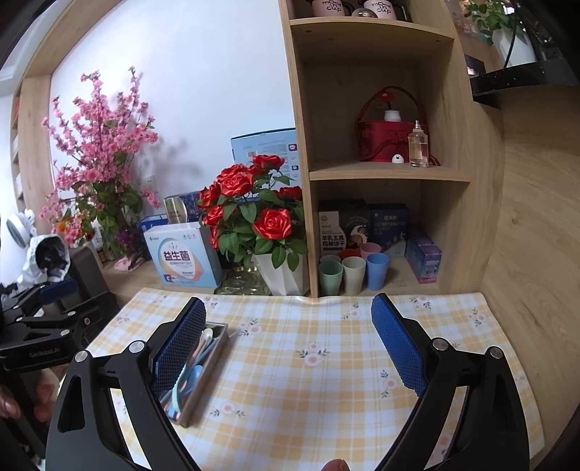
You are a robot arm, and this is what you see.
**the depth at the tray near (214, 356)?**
It's about 435 millimetres away.

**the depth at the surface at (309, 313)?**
It's about 570 millimetres away.

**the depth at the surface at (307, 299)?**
It's about 613 millimetres away.

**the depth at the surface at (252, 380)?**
It's about 399 millimetres away.

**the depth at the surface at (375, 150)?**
It's about 610 millimetres away.

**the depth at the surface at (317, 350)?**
It's about 461 millimetres away.

